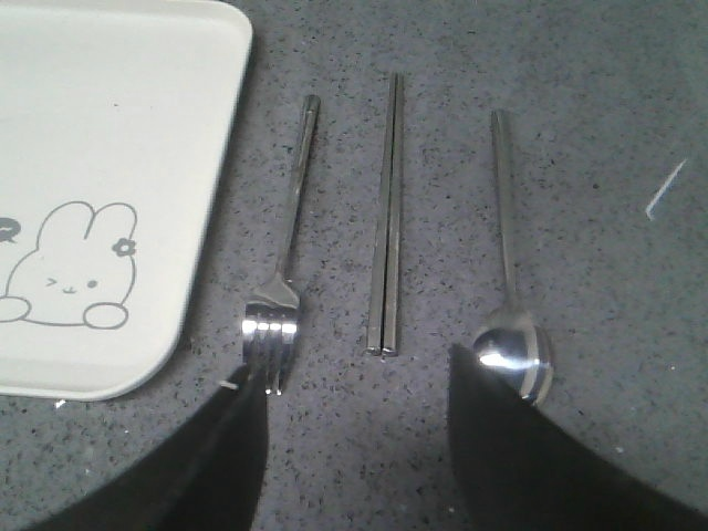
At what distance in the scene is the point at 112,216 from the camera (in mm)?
289

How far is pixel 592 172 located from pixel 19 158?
0.322 m

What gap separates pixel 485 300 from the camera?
0.268 meters

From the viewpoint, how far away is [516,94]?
1.121ft

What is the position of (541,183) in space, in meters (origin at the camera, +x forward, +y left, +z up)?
(0.305, -0.107, 0.039)

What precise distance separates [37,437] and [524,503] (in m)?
0.228

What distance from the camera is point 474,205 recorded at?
0.297 m

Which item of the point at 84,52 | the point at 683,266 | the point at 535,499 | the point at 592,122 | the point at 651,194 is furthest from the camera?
the point at 84,52

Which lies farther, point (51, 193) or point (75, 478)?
point (51, 193)

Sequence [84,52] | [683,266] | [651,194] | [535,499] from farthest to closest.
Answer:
1. [84,52]
2. [651,194]
3. [683,266]
4. [535,499]

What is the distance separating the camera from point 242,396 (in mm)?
96

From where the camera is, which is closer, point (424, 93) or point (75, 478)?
point (75, 478)

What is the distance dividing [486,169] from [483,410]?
240 mm

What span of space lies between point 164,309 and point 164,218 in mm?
54

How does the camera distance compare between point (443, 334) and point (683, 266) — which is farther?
point (683, 266)

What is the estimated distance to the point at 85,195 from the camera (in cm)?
29.5

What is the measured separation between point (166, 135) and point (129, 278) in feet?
0.311

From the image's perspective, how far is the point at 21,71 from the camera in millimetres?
344

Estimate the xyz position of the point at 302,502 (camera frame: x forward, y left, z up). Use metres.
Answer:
(0.220, 0.019, -0.100)

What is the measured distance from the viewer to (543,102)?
1.111ft

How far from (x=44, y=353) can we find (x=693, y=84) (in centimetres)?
39.9

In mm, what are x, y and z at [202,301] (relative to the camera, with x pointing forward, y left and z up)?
(266, 72, -24)

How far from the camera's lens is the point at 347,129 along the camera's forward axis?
32.5cm
